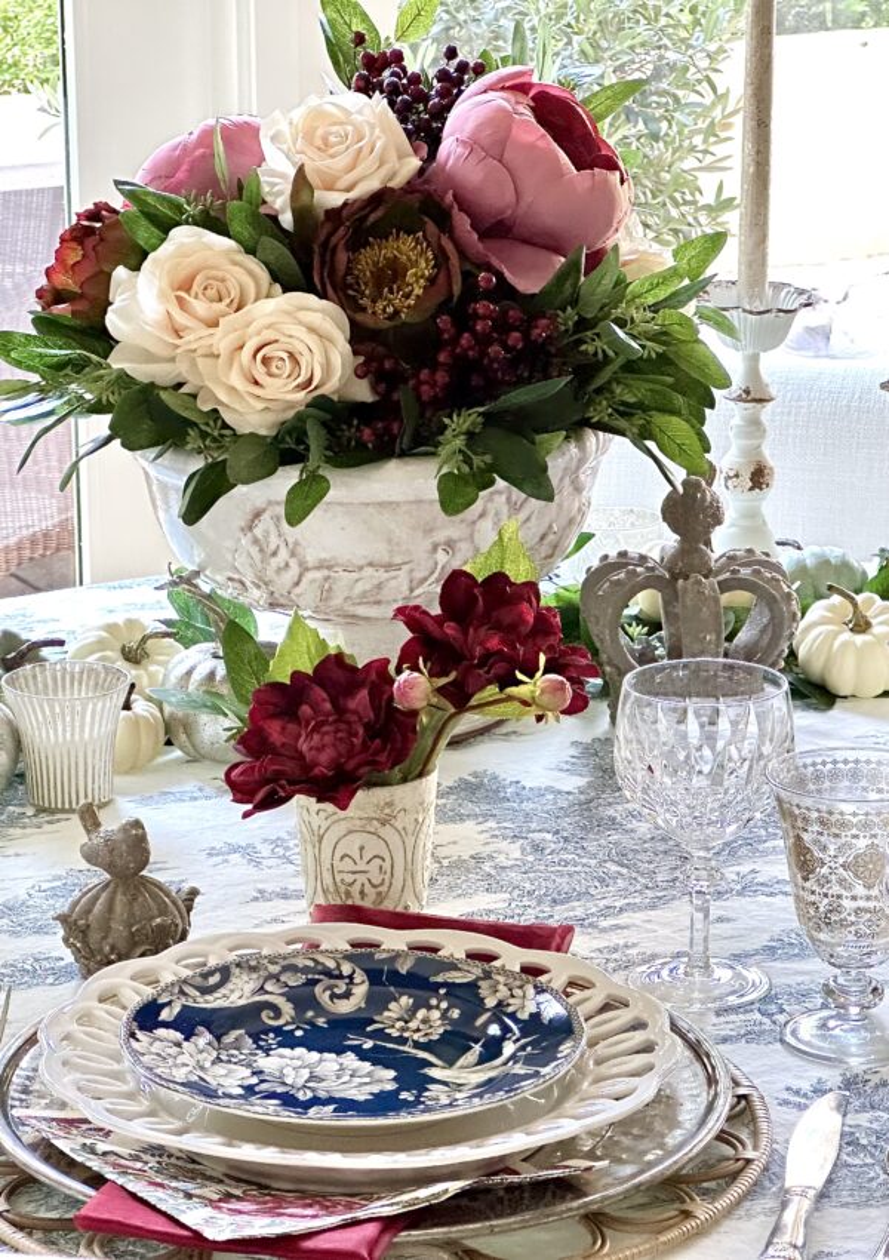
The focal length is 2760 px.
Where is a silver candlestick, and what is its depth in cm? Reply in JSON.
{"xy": [750, 408], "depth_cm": 196.6}
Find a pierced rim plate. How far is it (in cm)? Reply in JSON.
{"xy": [400, 1155], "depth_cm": 117.7}
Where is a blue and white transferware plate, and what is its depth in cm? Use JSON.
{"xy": [353, 1038], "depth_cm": 128.2}
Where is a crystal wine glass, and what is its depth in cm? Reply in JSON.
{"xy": [701, 792], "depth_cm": 142.3}
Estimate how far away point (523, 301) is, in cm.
155.9
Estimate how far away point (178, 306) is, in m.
1.496
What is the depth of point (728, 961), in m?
1.462
